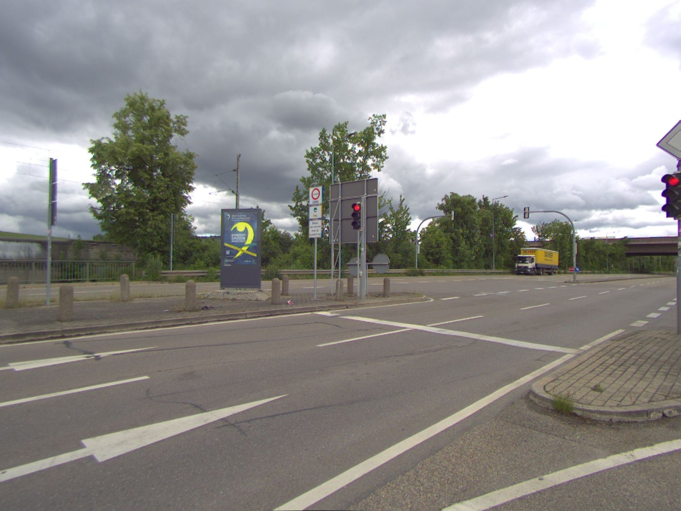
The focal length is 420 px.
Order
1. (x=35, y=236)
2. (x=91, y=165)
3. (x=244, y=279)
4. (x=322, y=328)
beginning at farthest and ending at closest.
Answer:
1. (x=35, y=236)
2. (x=91, y=165)
3. (x=244, y=279)
4. (x=322, y=328)

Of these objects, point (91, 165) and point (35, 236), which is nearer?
point (91, 165)

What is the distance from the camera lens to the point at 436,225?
51717 millimetres

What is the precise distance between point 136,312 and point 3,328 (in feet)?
8.15

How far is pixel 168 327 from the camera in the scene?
8.27 metres

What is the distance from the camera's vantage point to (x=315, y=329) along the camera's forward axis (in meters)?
8.58

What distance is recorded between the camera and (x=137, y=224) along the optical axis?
23.9 meters

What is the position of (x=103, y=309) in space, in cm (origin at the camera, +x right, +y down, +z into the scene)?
(-548, 120, 942)

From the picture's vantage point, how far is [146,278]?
827 inches

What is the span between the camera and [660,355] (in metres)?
6.28

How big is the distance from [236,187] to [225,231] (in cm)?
2174

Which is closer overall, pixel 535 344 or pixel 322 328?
pixel 535 344

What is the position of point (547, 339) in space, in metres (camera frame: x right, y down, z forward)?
(3.93, 1.53, 8.18)

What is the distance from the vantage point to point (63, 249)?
2548cm

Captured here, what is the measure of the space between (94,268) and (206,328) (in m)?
19.6

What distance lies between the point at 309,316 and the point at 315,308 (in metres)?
1.50

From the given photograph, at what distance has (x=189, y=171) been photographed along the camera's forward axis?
2464 centimetres

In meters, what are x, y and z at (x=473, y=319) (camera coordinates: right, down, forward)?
(3.31, 1.53, 10.59)

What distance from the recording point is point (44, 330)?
23.5 feet

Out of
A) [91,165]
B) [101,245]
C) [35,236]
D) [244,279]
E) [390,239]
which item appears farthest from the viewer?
[390,239]

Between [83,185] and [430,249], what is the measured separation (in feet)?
127

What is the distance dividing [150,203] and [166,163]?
244cm

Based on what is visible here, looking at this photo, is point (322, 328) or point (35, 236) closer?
point (322, 328)
